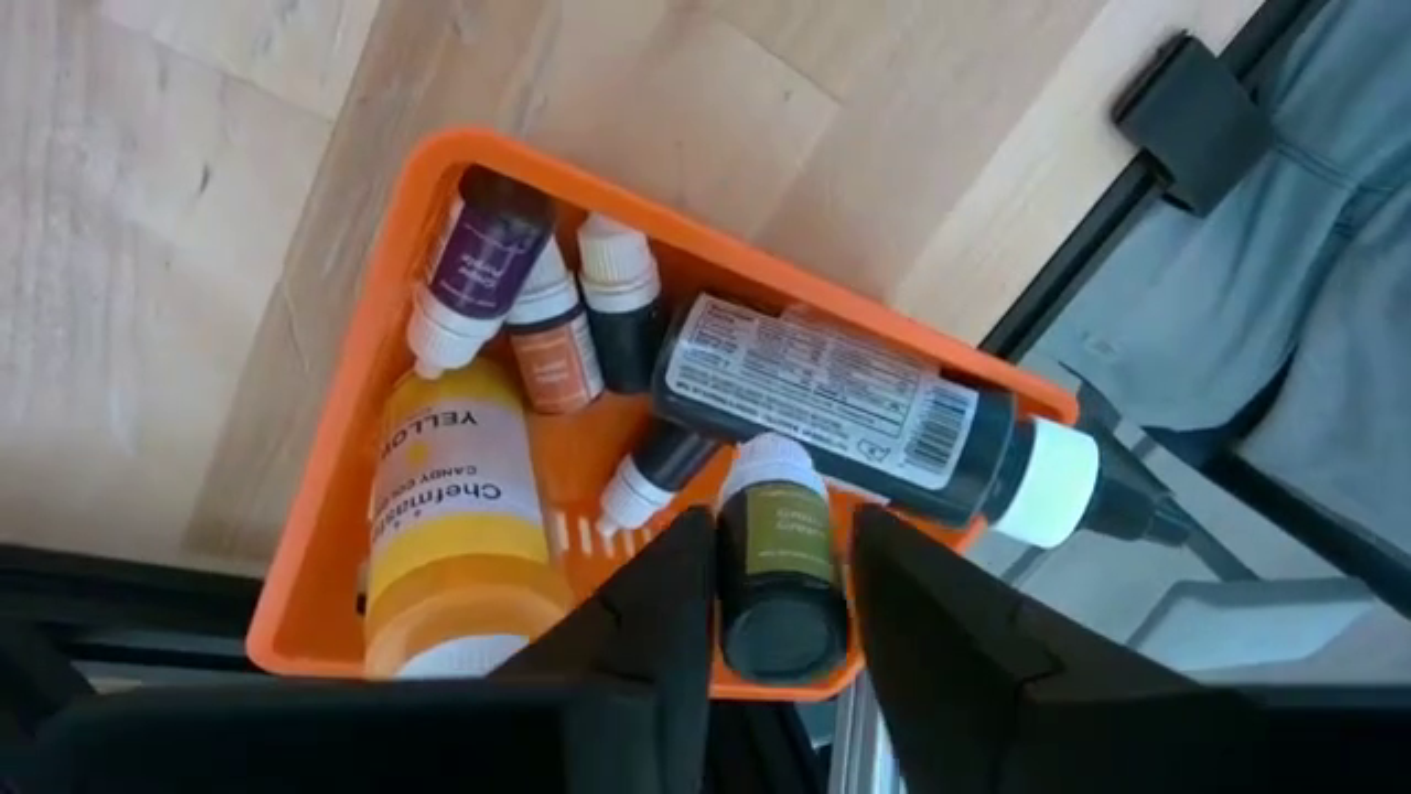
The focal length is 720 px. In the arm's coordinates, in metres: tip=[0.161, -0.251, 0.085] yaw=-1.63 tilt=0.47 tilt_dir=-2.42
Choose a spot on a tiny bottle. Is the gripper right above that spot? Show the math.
Tiny bottle: pixel (545, 323)
Going straight down, the gripper lands at: (683, 361)
Error right in the picture ~ -0.025 m
Error up in the picture ~ 0.009 m
Picture right, in the arm's axes = (cos(yaw), sin(yaw)) = (cos(-1.63), sin(-1.63)) = (-0.059, -0.998)
Picture up, in the arm's axes = (-sin(yaw), cos(yaw)) = (0.998, -0.059)
Move = error right * picture right + error up * picture up = -0.025 * (-0.059, -0.998) + 0.009 * (0.998, -0.059) = (0.010, 0.024) m
Target = tip + move = (0.161, -0.251) + (0.010, 0.024) = (0.171, -0.227) m
Distance to move = sqrt(0.010**2 + 0.024**2) = 0.026 m
Lined up (within 0.02 m)? 0.026 >= 0.02, so no
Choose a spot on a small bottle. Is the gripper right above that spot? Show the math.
Small bottle: pixel (781, 587)
Going straight down, the gripper lands at: (683, 361)
Error right in the picture ~ -0.009 m (measured in the arm's xy plane; from this camera angle, the point appears right of the landing spot)
Error up in the picture ~ 0.015 m (measured in the arm's xy plane; from this camera angle, the point appears below the landing spot)
Picture right, in the arm's axes = (cos(yaw), sin(yaw)) = (cos(-1.63), sin(-1.63)) = (-0.059, -0.998)
Picture up, in the arm's axes = (-sin(yaw), cos(yaw)) = (0.998, -0.059)
Move = error right * picture right + error up * picture up = -0.009 * (-0.059, -0.998) + 0.015 * (0.998, -0.059) = (0.016, 0.008) m
Target = tip + move = (0.161, -0.251) + (0.016, 0.008) = (0.177, -0.243) m
Distance to move = sqrt(0.016**2 + 0.008**2) = 0.018 m
Lined up (within 0.02 m)? 0.018 < 0.02, so yes
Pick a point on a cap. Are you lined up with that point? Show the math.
Cap: pixel (1041, 519)
Going straight down, the gripper lands at: (683, 361)
Error right in the picture ~ 0.066 m
Error up in the picture ~ -0.029 m
Picture right, in the arm's axes = (cos(yaw), sin(yaw)) = (cos(-1.63), sin(-1.63)) = (-0.059, -0.998)
Picture up, in the arm's axes = (-sin(yaw), cos(yaw)) = (0.998, -0.059)
Move = error right * picture right + error up * picture up = 0.066 * (-0.059, -0.998) + (-0.029) * (0.998, -0.059) = (-0.033, -0.064) m
Target = tip + move = (0.161, -0.251) + (-0.033, -0.064) = (0.128, -0.315) m
Distance to move = sqrt((-0.033)**2 + (-0.064)**2) = 0.072 m
Lined up (within 0.02 m)? 0.072 >= 0.02, so no
